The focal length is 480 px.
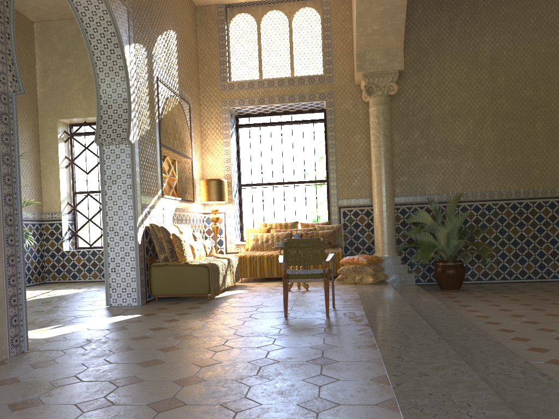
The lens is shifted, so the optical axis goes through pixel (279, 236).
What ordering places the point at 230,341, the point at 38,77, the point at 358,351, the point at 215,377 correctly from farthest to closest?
the point at 38,77, the point at 230,341, the point at 358,351, the point at 215,377

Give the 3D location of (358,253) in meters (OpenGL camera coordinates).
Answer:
(2.25, -0.50, -13.72)

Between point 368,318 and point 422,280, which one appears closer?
point 368,318

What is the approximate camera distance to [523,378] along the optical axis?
467cm

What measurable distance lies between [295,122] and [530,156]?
6706 millimetres

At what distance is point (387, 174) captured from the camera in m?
12.7

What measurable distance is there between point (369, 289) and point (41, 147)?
10924 mm

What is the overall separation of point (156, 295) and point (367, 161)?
717 centimetres

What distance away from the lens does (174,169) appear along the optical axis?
1256 cm

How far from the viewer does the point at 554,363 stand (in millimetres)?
5754

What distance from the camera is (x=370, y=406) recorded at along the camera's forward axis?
3.63 m

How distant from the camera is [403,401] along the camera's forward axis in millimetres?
3698

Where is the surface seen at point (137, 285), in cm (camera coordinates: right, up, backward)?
(-271, -94, -924)

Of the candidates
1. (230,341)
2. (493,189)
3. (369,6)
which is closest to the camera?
(230,341)

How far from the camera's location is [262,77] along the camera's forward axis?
1419 cm

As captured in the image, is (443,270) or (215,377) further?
(443,270)

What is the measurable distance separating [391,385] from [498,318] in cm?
531

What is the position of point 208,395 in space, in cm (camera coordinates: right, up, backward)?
(-59, -132, -400)

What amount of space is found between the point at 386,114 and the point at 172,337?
350 inches

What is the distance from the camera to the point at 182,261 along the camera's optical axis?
31.6ft

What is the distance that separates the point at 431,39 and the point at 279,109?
4.66 metres

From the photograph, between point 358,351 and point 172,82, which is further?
point 172,82

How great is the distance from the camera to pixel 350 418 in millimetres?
3398
